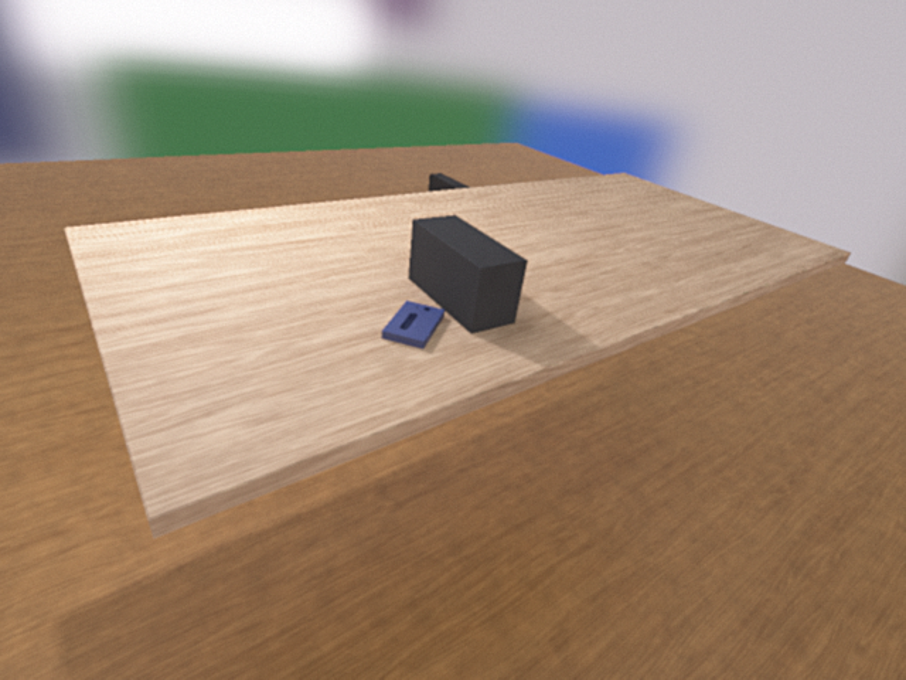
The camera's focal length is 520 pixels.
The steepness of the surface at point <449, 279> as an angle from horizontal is 90°.
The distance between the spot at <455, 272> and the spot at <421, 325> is 10 centimetres.
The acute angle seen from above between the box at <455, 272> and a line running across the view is 57°.
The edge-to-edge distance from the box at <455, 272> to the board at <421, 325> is 1 centimetre.
